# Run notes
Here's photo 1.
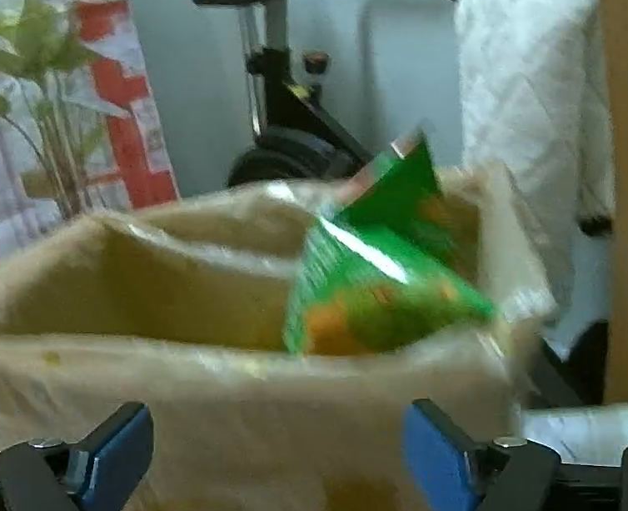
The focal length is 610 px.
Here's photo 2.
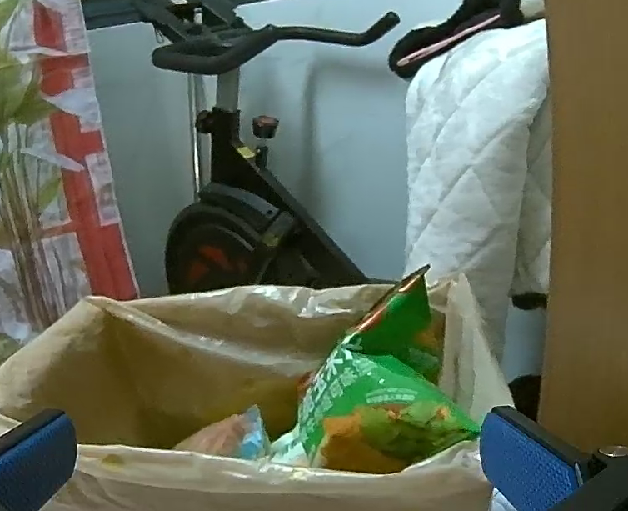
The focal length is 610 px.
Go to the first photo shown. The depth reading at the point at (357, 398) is 205 millimeters.
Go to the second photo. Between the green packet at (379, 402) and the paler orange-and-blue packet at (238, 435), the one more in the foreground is the green packet.
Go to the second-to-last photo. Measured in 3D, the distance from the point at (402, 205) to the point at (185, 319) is 238 millimeters.
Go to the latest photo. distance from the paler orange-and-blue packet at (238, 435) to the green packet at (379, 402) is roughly 151 millimeters
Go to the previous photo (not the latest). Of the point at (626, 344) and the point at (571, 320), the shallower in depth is the point at (626, 344).
